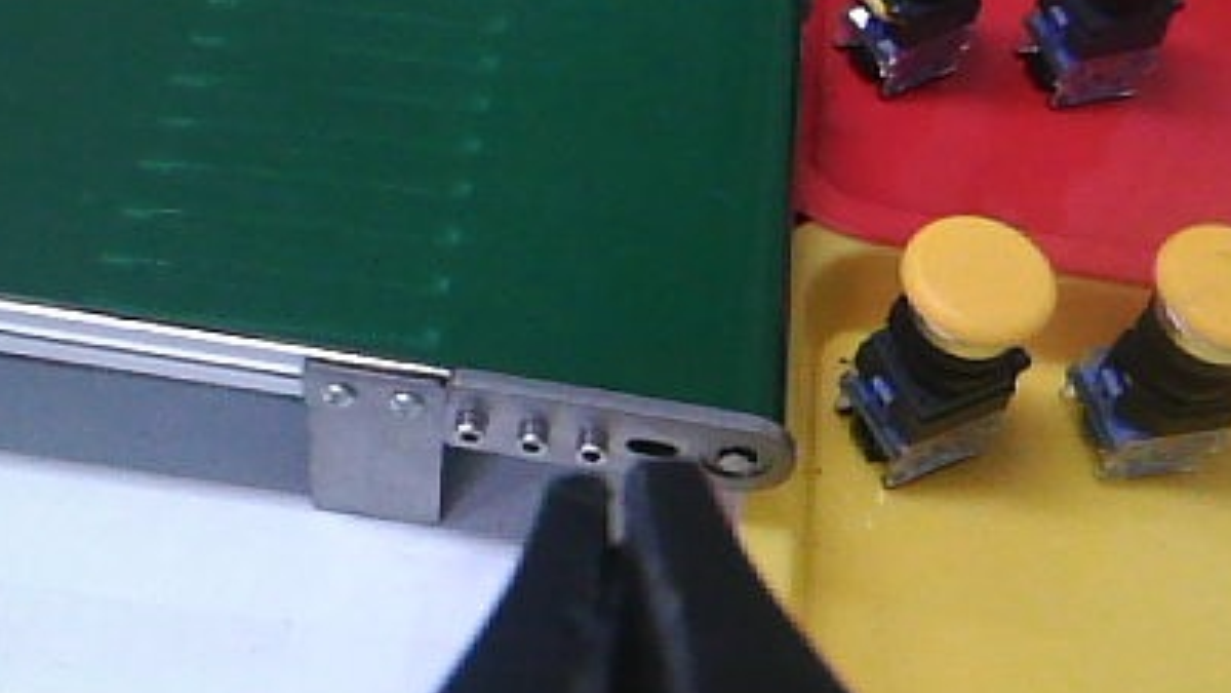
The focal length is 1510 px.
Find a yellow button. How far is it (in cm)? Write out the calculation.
Position in the image: (977, 278)
Edges: (947, 220), (1010, 346)
Apparent size = √((1010 - 947)² + (346 - 220)²) = 141 px
Actual size ≈ 3.6 cm
Depth = focal length × actual size / apparent size = 1510 × 3.6 / 141 = 38.6 cm
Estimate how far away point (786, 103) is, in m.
0.407
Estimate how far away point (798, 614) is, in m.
0.378
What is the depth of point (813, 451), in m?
0.414
